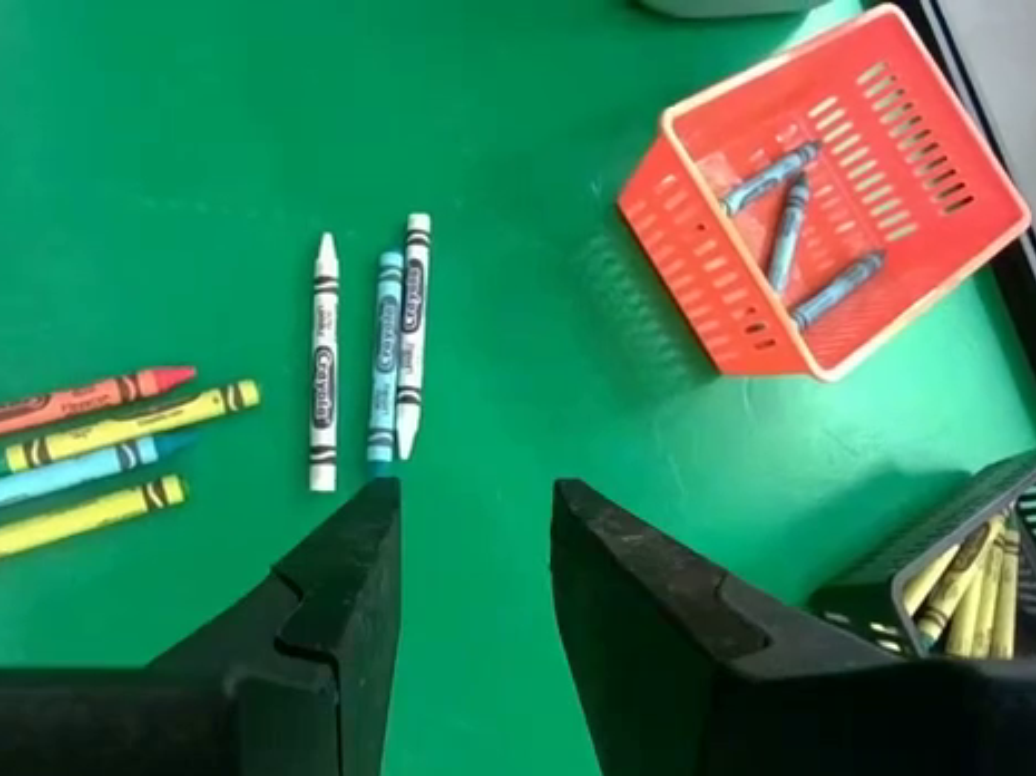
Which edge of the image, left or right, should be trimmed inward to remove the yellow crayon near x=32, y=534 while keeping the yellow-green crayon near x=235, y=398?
left

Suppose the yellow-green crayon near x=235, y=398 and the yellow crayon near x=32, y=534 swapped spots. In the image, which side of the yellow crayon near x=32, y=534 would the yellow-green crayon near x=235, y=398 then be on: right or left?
left

